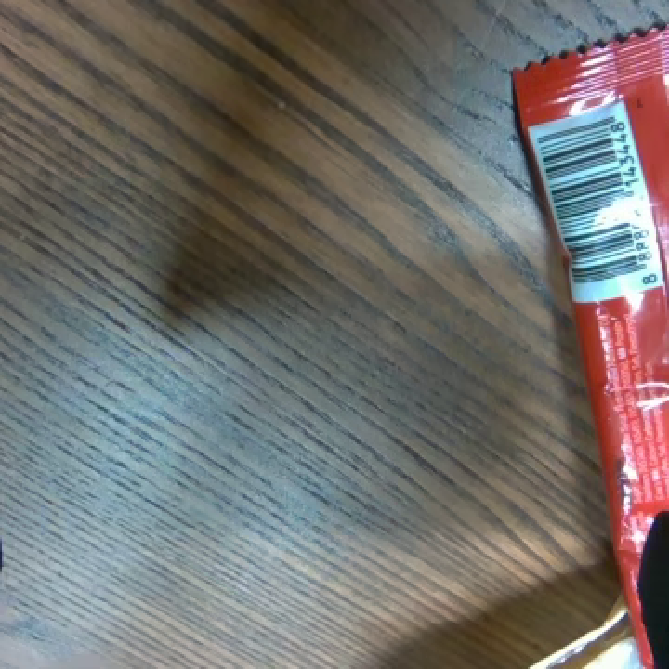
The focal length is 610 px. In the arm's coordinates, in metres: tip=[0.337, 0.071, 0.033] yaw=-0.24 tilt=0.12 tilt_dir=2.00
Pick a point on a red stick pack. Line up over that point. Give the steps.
Red stick pack: at (625, 103)
Going straight down, the gripper lands at: (321, 422)
Error right in the image ≈ 0.051 m
Error up in the image ≈ 0.067 m
Image right, in the arm's axes = (cos(yaw), sin(yaw)) = (cos(-0.24), sin(-0.24)) = (0.971, -0.238)
Image up, in the arm's axes = (-sin(yaw), cos(yaw)) = (0.238, 0.971)
Move = error right × image right + error up × image up = 0.051 × (0.971, -0.238) + 0.067 × (0.238, 0.971) = (0.065, 0.053) m
Target = tip + move = (0.337, 0.071) + (0.065, 0.053) = (0.402, 0.124) m
Distance to move = √(0.065² + 0.053²) = 0.084 m
Lined up before moving (within 0.02 m)? 0.084 ≥ 0.02, so no
